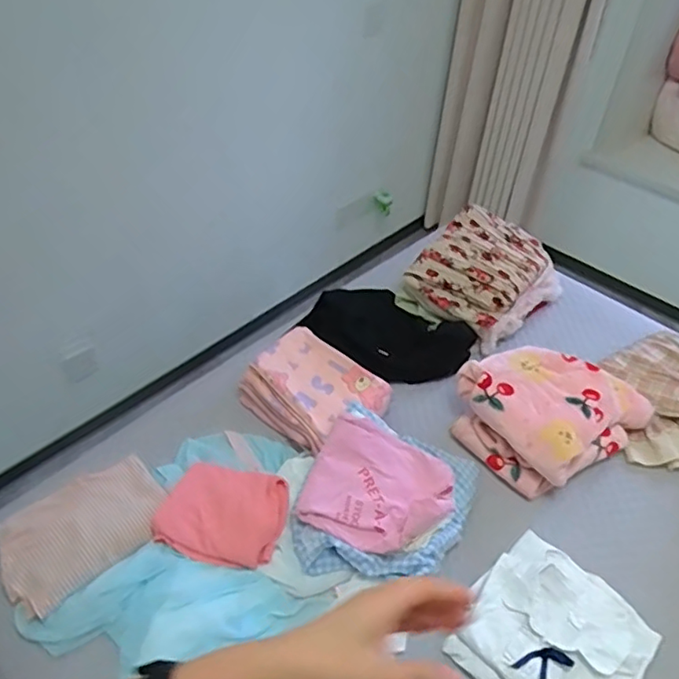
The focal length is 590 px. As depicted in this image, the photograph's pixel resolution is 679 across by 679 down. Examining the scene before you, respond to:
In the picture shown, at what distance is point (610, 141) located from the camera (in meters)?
2.13

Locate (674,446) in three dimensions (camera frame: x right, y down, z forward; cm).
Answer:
(64.0, 20.5, 113.5)

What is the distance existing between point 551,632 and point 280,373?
0.61 m

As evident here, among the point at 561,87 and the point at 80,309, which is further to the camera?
the point at 561,87

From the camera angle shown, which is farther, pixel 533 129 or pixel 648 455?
pixel 533 129

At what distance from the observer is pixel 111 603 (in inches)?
34.91

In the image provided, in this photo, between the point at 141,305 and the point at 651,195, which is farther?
the point at 651,195

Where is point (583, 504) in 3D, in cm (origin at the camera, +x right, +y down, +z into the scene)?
(44.3, 30.0, 108.0)

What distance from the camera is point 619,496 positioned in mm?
1094

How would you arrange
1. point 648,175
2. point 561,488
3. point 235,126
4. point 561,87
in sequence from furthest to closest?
point 648,175 > point 561,87 > point 235,126 > point 561,488

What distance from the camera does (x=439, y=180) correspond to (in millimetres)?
2360

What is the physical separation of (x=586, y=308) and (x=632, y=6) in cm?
103.7

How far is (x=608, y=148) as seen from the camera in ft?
7.04

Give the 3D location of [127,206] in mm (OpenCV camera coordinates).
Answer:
(-408, -257, 1147)

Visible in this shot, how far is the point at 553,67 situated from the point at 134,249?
145.4 centimetres

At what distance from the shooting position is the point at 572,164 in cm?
212.9

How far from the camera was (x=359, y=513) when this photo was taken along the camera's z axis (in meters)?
0.97

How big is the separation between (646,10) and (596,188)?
578mm

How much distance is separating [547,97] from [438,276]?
39.88 inches

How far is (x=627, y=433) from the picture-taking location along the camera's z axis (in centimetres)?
113.7

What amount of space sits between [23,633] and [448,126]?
2034 mm

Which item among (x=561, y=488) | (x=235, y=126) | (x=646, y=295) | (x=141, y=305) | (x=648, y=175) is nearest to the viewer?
(x=561, y=488)

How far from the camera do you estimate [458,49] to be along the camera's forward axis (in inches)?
82.45
